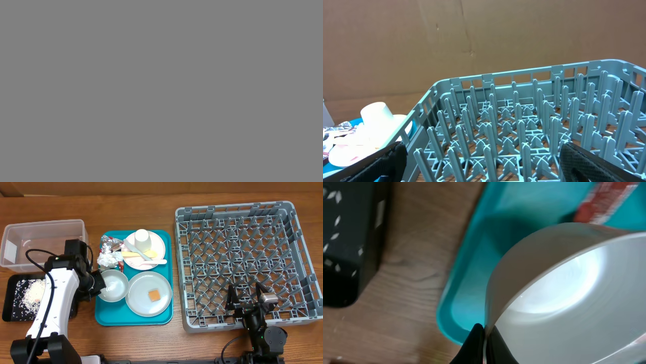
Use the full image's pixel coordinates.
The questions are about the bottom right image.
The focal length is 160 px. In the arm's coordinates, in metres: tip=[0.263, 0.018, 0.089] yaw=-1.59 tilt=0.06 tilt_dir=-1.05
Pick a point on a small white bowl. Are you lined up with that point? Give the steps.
Small white bowl: at (565, 293)
Where the gripper would land: (479, 268)
Gap right in the image ≈ 0.073 m
Gap up in the image ≈ -0.004 m
Image right, in the arm's axes = (cos(yaw), sin(yaw)) = (cos(-1.59), sin(-1.59)) = (-0.019, -1.000)
Image up, in the arm's axes = (-sin(yaw), cos(yaw)) = (1.000, -0.019)
Move = gap right × image right + gap up × image up = 0.073 × (-0.019, -1.000) + (-0.004) × (1.000, -0.019) = (-0.005, -0.073) m
Target = tip + move = (0.263, 0.018) + (-0.005, -0.073) = (0.258, -0.055) m
Distance to move = √((-0.005)² + (-0.073)²) = 0.073 m
Lined up (within 0.02 m)? 0.073 ≥ 0.02, so no
